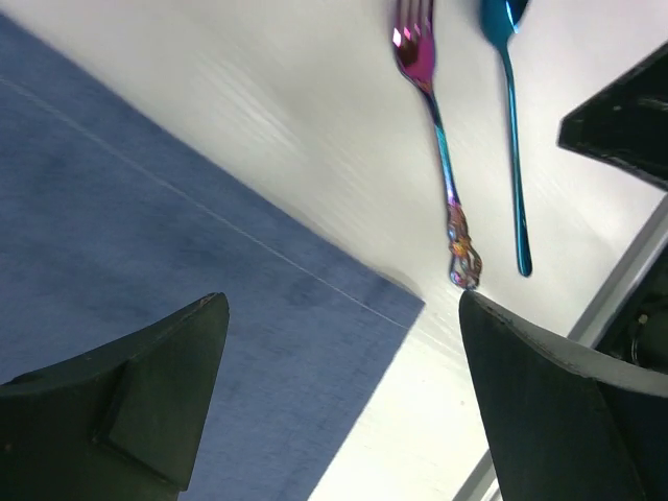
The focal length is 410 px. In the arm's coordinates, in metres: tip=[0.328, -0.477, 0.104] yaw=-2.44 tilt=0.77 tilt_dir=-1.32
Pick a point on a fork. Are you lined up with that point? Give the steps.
Fork: pixel (413, 42)
Going straight down, the gripper lands at: (288, 262)
Gap right in the picture ≈ 0.071 m
Gap up in the picture ≈ 0.115 m
Picture right, in the arm's axes = (cos(yaw), sin(yaw)) = (cos(-2.44), sin(-2.44)) = (-0.764, -0.645)
Picture up, in the arm's axes = (-sin(yaw), cos(yaw)) = (0.645, -0.764)
Move = gap right × picture right + gap up × picture up = 0.071 × (-0.764, -0.645) + 0.115 × (0.645, -0.764) = (0.020, -0.134) m
Goal = tip + move = (0.328, -0.477) + (0.020, -0.134) = (0.348, -0.611) m
Length of the move = √(0.020² + (-0.134)²) = 0.135 m
Lined up (within 0.02 m)? 0.135 ≥ 0.02, so no
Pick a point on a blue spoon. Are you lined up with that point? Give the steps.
Blue spoon: pixel (499, 15)
Going straight down, the gripper lands at: (288, 262)
Gap right in the picture ≈ 0.122 m
Gap up in the picture ≈ 0.133 m
Picture right, in the arm's axes = (cos(yaw), sin(yaw)) = (cos(-2.44), sin(-2.44)) = (-0.764, -0.645)
Picture up, in the arm's axes = (-sin(yaw), cos(yaw)) = (0.645, -0.764)
Move = gap right × picture right + gap up × picture up = 0.122 × (-0.764, -0.645) + 0.133 × (0.645, -0.764) = (-0.007, -0.180) m
Goal = tip + move = (0.328, -0.477) + (-0.007, -0.180) = (0.321, -0.657) m
Length of the move = √((-0.007)² + (-0.180)²) = 0.180 m
Lined up (within 0.02 m)? 0.180 ≥ 0.02, so no
